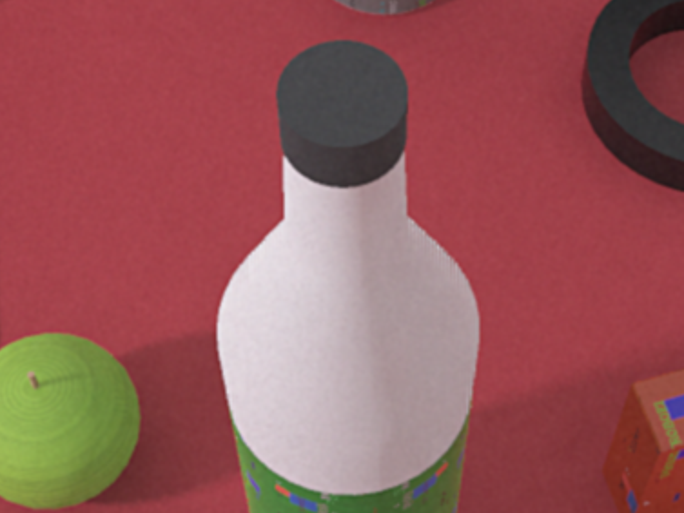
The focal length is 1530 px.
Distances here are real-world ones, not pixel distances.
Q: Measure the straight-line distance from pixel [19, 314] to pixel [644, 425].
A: Somewhere around 27.4 cm.
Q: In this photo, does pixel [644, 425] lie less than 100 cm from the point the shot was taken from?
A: Yes
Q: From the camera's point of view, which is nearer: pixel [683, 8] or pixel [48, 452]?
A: It's pixel [48, 452].
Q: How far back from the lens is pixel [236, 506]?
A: 61.5 cm from the camera.
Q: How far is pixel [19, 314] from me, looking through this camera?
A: I'd say 65.9 cm.
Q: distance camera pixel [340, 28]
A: That's 73.4 cm.
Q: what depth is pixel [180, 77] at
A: Looks like 72.1 cm.
